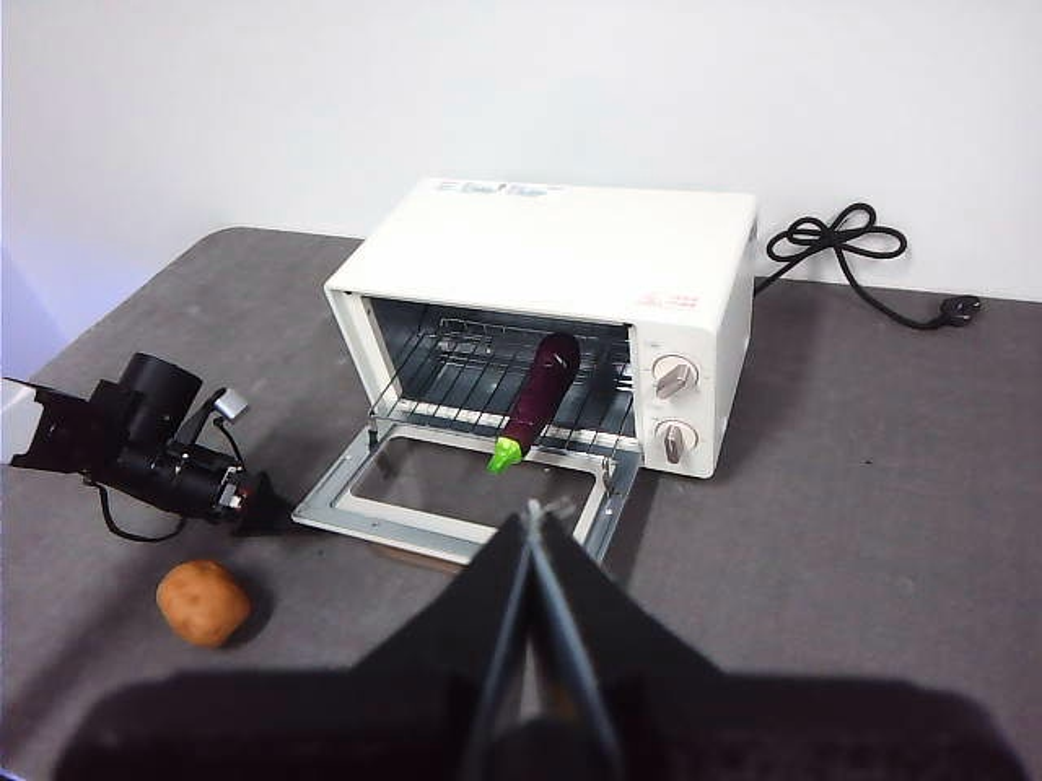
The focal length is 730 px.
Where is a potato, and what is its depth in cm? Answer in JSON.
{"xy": [204, 604], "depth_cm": 61.5}
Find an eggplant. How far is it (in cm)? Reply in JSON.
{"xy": [538, 399], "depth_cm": 65.7}
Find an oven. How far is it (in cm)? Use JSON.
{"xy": [570, 244], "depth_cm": 66.5}
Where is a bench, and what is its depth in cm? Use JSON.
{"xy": [912, 490], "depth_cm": 66.9}
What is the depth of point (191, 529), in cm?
74.2
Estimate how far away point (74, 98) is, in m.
1.148
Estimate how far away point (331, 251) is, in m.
1.120
